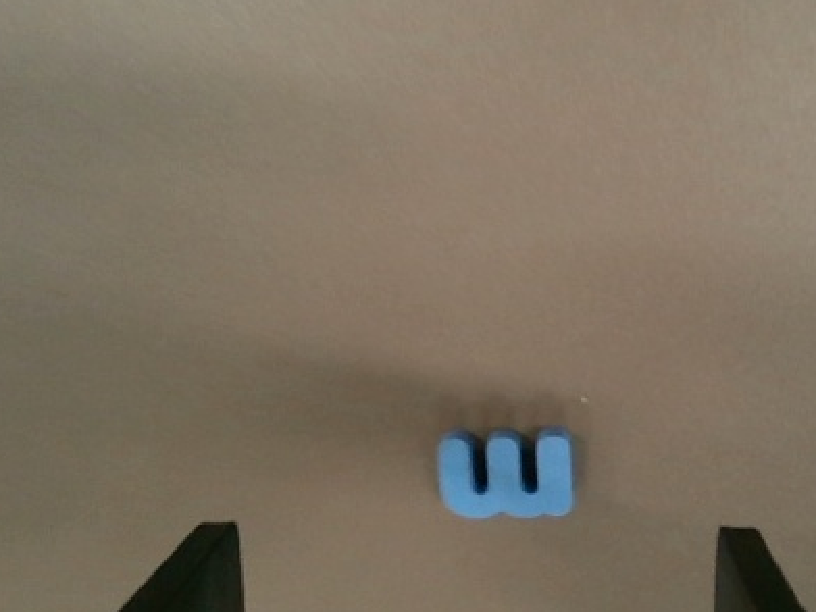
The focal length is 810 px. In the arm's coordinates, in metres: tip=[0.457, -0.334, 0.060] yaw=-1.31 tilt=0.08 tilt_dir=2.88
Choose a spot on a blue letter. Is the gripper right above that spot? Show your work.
Blue letter: at (504, 475)
Going straight down, the gripper lands at: (499, 460)
Error right in the image: about 0.001 m
Error up in the image: about -0.004 m
Image right, in the arm's axes = (cos(yaw), sin(yaw)) = (cos(-1.31), sin(-1.31)) = (0.258, -0.966)
Image up, in the arm's axes = (-sin(yaw), cos(yaw)) = (0.966, 0.258)
Move = error right * image right + error up * image up = 0.001 * (0.258, -0.966) + (-0.004) * (0.966, 0.258) = (-0.004, -0.002) m
New position = tip + move = (0.457, -0.334) + (-0.004, -0.002) = (0.453, -0.336) m
Length of the move = sqrt((-0.004)^2 + (-0.002)^2) = 0.004 m
Lined up (within 0.02 m)? 0.004 < 0.02, so yes
